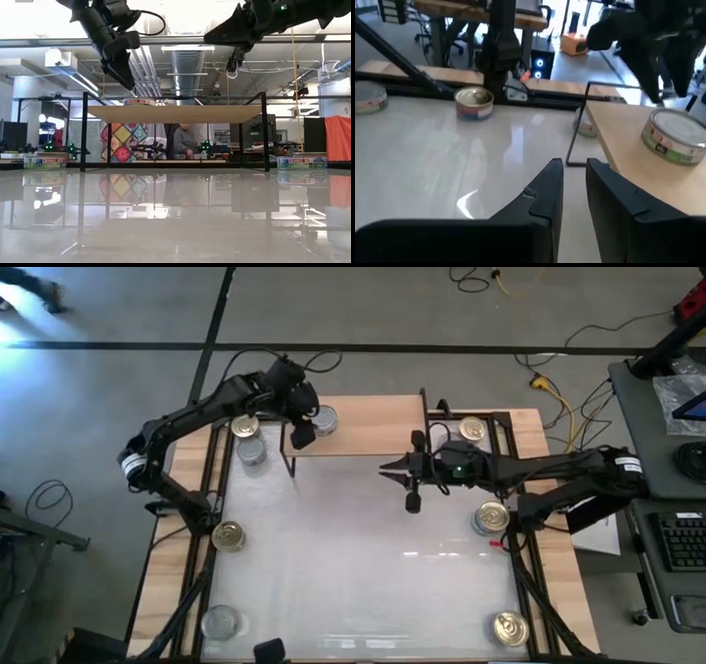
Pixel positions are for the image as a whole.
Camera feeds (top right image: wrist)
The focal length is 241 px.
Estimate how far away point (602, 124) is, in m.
0.356
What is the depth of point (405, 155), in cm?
42.6
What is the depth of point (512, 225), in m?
0.035
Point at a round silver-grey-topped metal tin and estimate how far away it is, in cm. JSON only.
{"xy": [677, 137], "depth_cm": 28.8}
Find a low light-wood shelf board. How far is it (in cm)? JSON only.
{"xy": [688, 183], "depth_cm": 28.1}
